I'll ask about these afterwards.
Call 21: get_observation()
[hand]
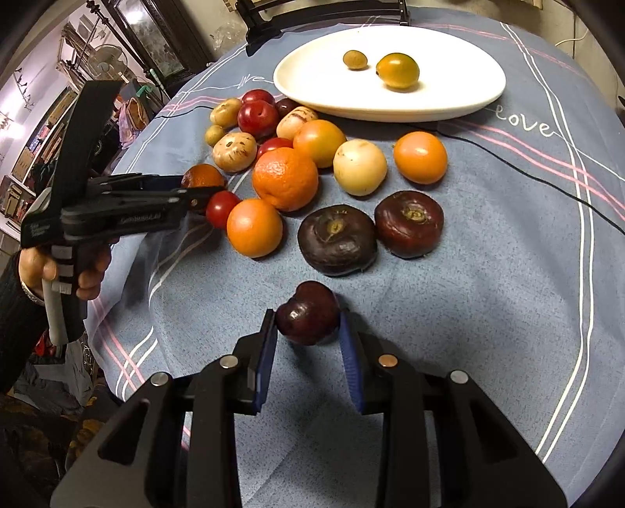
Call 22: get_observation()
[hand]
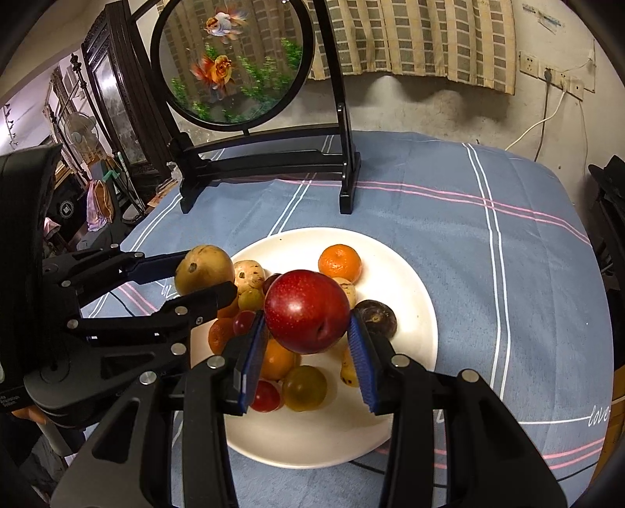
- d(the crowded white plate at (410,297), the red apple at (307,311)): 15 centimeters
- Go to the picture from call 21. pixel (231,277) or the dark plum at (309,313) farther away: pixel (231,277)
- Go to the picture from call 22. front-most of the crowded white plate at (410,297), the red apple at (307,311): the red apple
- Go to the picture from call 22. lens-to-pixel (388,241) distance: 29 centimeters
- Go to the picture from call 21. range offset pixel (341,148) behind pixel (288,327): 4 centimeters
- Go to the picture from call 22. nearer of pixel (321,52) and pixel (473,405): pixel (473,405)
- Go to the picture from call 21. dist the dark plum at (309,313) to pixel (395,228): 6 centimeters
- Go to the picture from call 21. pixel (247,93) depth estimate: 22 centimeters
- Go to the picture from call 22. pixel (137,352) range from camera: 7 centimeters
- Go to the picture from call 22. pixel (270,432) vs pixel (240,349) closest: pixel (240,349)
